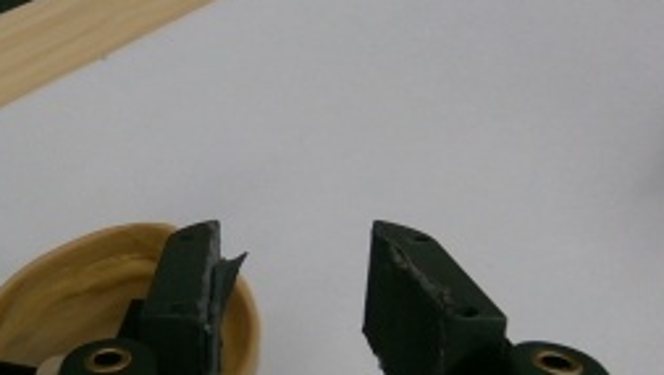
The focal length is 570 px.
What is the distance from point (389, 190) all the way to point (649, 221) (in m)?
0.15

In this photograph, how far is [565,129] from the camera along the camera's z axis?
1.226 ft

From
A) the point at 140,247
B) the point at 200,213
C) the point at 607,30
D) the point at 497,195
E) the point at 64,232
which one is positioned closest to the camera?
the point at 140,247

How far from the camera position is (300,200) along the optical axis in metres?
0.29

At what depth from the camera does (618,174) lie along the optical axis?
0.36 m

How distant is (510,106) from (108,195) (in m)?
0.25

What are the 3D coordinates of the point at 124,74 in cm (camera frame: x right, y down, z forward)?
(-11.9, -6.5, 31.8)

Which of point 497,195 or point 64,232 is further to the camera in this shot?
point 497,195

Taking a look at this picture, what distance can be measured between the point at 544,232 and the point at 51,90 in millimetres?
274

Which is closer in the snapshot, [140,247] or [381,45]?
[140,247]

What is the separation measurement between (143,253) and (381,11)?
0.30 metres

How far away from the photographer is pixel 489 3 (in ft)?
1.48

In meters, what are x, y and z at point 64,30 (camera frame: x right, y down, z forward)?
(-0.177, -0.105, 0.364)

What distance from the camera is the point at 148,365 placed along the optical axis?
6.5 cm

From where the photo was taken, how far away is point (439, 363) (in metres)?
0.08

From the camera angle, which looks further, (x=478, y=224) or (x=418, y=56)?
(x=418, y=56)

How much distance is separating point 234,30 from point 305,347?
0.22 metres

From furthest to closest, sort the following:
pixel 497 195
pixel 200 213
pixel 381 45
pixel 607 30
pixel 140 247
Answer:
pixel 607 30, pixel 381 45, pixel 497 195, pixel 200 213, pixel 140 247

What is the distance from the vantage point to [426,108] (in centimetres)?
35.7

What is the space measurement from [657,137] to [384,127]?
177 millimetres

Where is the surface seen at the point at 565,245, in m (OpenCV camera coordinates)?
(0.118, 0.031, 0.311)

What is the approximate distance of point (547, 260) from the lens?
30.1 cm

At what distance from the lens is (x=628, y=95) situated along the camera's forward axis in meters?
0.41
